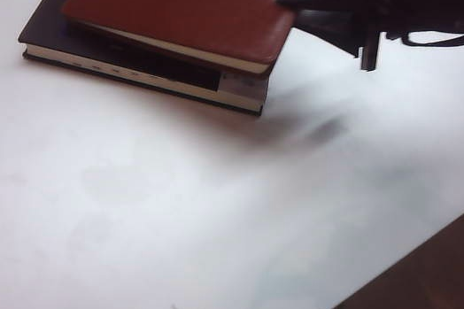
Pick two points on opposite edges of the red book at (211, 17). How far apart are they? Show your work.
Actual span ~ 21.9 cm
Endpoints: (67, 17), (294, 17)
Apparent span = 294 - 67 = 227 px
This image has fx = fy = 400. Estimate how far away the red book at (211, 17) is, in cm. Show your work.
Distance = focal length * actual span / apparent span = 400 * 21.9 / 227 = 38.6 cm
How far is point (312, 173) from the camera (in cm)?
41.2
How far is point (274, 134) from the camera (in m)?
0.428
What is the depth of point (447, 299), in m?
1.240
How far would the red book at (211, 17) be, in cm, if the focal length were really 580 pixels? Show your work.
Distance = focal length * actual span / apparent span = 580 * 21.9 / 227 = 56.0 cm
